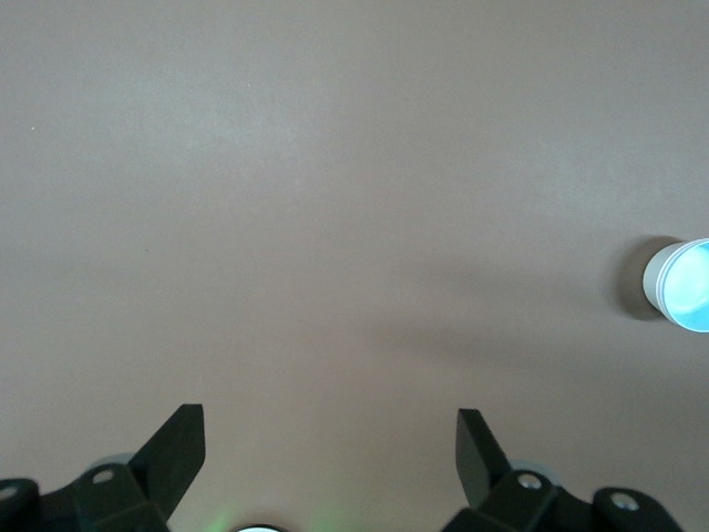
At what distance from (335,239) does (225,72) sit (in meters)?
0.253

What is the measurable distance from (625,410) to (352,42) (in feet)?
2.088

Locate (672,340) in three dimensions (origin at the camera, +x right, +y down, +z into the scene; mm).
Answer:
(447, 99, 603)

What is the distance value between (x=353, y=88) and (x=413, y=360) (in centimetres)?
37.5

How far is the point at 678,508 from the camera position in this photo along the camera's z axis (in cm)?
64.6

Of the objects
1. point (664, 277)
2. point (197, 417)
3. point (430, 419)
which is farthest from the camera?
point (430, 419)

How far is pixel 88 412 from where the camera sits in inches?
24.35

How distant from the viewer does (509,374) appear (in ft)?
2.007

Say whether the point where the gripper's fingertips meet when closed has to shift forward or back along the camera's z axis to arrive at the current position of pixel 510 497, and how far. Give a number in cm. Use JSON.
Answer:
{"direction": "back", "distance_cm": 6.3}

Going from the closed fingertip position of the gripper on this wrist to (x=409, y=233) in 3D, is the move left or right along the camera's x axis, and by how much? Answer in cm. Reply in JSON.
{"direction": "right", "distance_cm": 7.9}

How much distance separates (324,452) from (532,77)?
590 mm

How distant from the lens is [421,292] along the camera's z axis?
59.1 cm

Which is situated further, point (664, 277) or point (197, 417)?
point (664, 277)

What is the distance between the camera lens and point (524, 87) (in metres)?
0.546

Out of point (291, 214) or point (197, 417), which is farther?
point (291, 214)

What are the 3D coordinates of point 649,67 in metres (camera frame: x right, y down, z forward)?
(0.372, -0.260, 0.543)

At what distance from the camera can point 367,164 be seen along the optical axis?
561 mm

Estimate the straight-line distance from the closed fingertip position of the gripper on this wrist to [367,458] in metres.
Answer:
0.516

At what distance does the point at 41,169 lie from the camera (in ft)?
1.836

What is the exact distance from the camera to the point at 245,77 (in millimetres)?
542

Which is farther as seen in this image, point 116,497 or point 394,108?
point 394,108

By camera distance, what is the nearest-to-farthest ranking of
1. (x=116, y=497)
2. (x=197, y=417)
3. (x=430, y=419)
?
(x=116, y=497) → (x=197, y=417) → (x=430, y=419)

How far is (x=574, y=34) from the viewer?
53.6cm

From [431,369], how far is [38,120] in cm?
61.9

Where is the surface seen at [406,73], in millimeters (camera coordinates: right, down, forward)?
(61, -250, 543)

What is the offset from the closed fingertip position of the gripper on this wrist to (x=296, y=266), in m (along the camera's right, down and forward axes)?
(-0.073, -0.068, 0.420)

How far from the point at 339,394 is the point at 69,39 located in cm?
57.9
